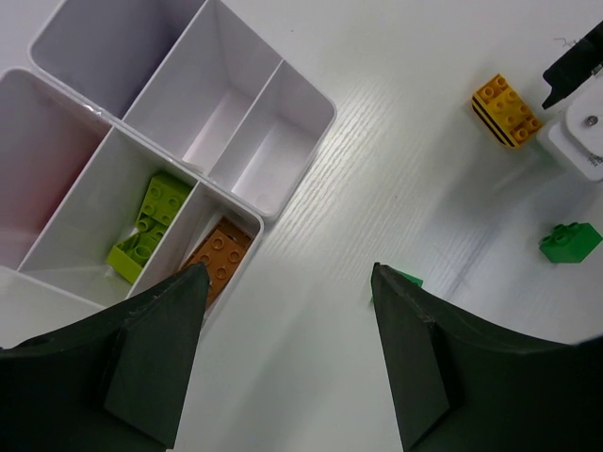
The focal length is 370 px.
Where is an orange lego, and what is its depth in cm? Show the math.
Pixel: (222, 250)
Endpoints: (197, 248), (232, 274)
Size in pixels = √((232 - 197)² + (274 - 248)²) = 44 px
Physical size ≈ 3.4 cm
Distance from the camera = focal length × physical size / size in pixels = 370 × 3.4 / 44 = 28.6 cm
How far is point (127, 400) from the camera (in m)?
0.084
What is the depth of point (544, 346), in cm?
6.6
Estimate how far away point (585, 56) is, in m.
0.246
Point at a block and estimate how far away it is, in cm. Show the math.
Pixel: (568, 245)
Endpoints: (555, 227), (585, 257)
Size in pixels = √((585 - 555)² + (257 - 227)²) = 42 px
Physical size ≈ 3.5 cm
Distance from the camera = focal length × physical size / size in pixels = 370 × 3.5 / 42 = 30.8 cm
